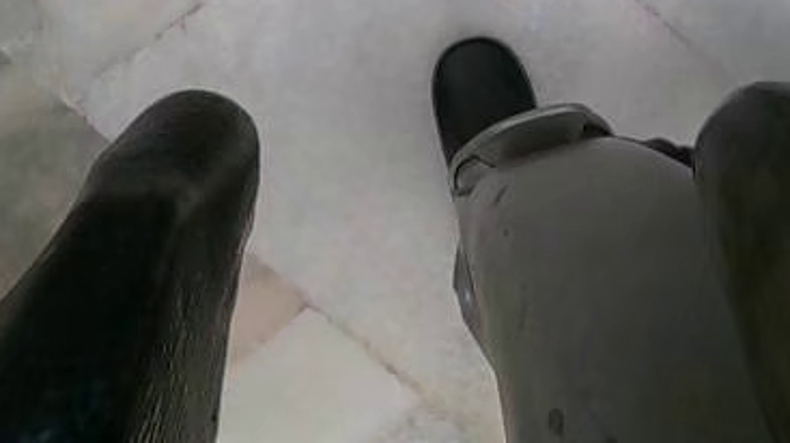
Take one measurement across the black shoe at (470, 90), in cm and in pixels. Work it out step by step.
Physical size: about 6.7 cm
Edge pixels: (435, 113), (519, 60)
Size in pixels = sqrt((519 - 435)^2 + (113 - 60)^2) = 99 px
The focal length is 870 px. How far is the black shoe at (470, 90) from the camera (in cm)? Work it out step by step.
Distance = focal length * physical size / size in pixels = 870 * 6.7 / 99 = 58.9 cm
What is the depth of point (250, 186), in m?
0.101
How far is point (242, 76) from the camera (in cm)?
60.2
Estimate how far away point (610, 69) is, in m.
0.592
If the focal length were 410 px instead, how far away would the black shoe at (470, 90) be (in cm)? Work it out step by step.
Distance = focal length * physical size / size in pixels = 410 * 6.7 / 99 = 27.7 cm
